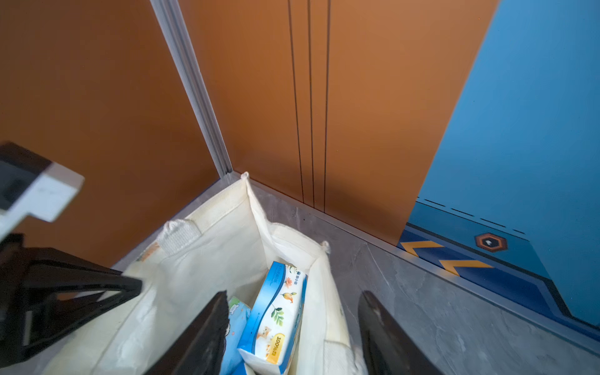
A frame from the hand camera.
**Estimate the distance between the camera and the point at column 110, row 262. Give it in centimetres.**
I'd say 59.8 centimeters.

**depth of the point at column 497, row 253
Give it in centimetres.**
39.5 centimeters, roughly.

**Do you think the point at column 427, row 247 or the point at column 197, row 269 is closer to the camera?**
The point at column 197, row 269 is nearer.

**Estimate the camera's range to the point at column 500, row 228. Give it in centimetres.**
Roughly 36.6 centimeters from the viewpoint.

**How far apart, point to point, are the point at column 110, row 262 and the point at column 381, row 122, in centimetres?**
Looks like 77.8 centimeters.

